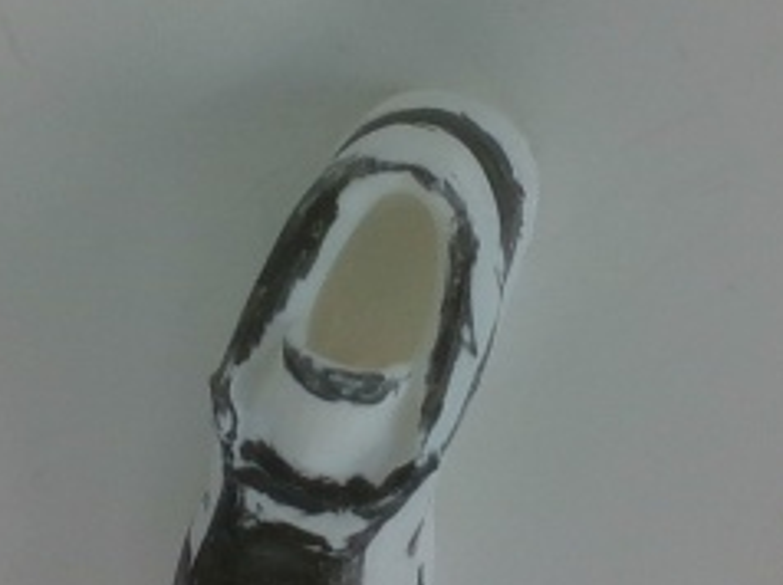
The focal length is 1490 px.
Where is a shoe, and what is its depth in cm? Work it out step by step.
Pixel: (337, 448)
Endpoints: (216, 425), (433, 483)
Size in the image = sqrt((433 - 216)^2 + (483 - 425)^2) = 225 px
True size: about 4.1 cm
Distance from the camera = focal length * true size / size in the image = 1490 * 4.1 / 225 = 27.2 cm
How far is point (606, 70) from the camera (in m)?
0.32
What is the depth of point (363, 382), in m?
0.27
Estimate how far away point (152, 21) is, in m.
0.35
